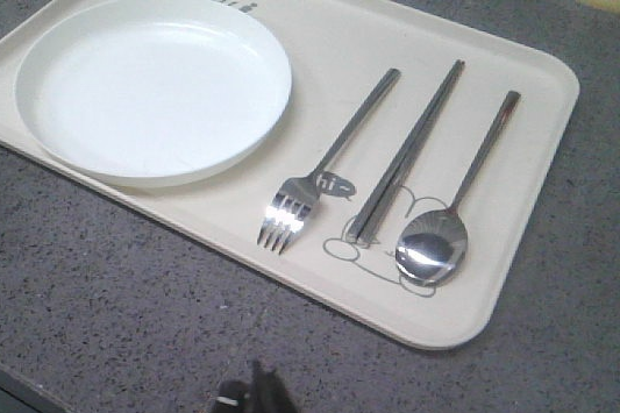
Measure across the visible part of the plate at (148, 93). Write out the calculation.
True size ≈ 18.1 cm
Opposite edges: (15, 93), (289, 93)
Size in pixels = 289 − 15 = 274 px
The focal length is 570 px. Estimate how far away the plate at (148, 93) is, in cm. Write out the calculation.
Distance from the camera = focal length × true size / size in pixels = 570 × 18.1 / 274 = 37.7 cm
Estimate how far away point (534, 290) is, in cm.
32.2
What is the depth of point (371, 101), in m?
0.396
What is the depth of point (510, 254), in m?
0.320
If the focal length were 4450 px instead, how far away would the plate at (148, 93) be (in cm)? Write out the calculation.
Distance from the camera = focal length × true size / size in pixels = 4450 × 18.1 / 274 = 294.0 cm
